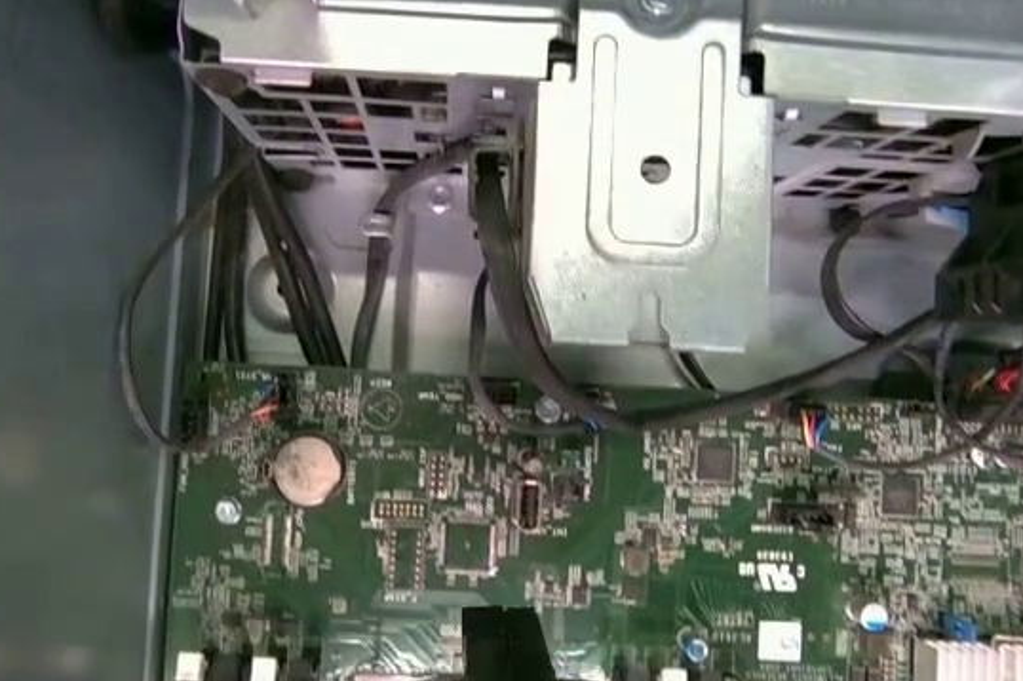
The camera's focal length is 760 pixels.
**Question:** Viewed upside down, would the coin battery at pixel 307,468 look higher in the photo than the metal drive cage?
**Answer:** Yes.

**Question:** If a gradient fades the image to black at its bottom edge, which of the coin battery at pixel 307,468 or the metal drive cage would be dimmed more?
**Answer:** The coin battery.

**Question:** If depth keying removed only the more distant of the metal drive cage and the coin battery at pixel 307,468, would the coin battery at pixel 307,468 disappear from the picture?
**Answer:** Yes.

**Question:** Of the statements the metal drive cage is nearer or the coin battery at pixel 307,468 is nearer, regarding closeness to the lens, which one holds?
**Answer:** The metal drive cage is nearer.

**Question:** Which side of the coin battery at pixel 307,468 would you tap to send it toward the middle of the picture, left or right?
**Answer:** Left.

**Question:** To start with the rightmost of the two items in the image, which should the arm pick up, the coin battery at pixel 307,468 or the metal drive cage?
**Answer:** The metal drive cage.

